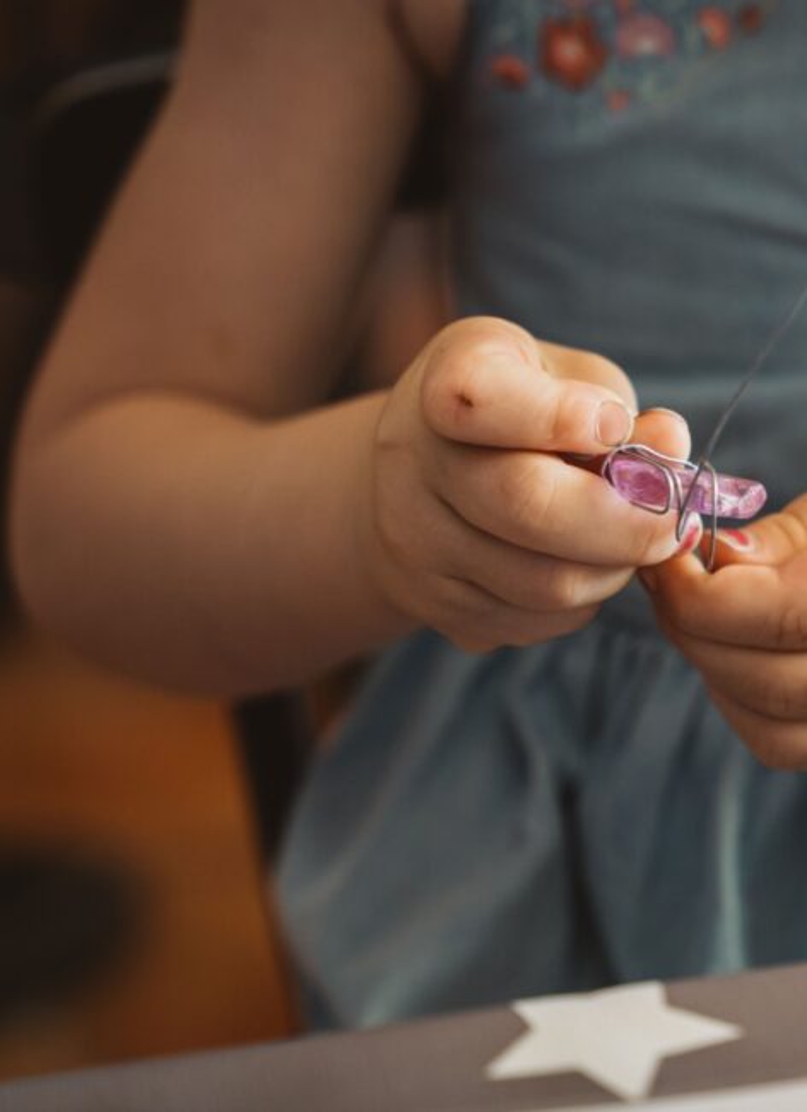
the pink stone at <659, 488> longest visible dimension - 2.7 centimeters
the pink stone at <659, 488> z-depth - 40.1 centimeters
